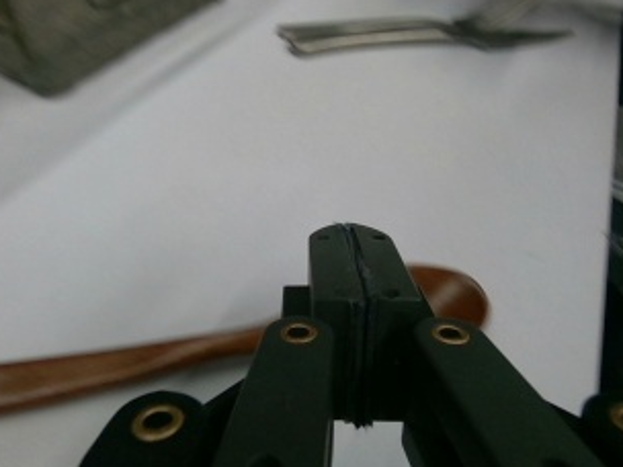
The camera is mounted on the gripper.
Q: How much deeper does the fork @ (427, 33) sit in the image than the spoon @ (66, 369)? Use a full sentence.
A: The distance from the camera to the fork @ (427, 33) exceeds that to the spoon @ (66, 369) by 16.6cm.
Q: From this vantage point, how far off is the surface at (613, 455)? Use a full sentence.
A: The camera depth at the surface at (613, 455) is 4.9cm.
Q: what depth is the surface at (191, 207) at
Use a full sentence.
A: From the lens, the surface at (191, 207) is about 18.5cm away.
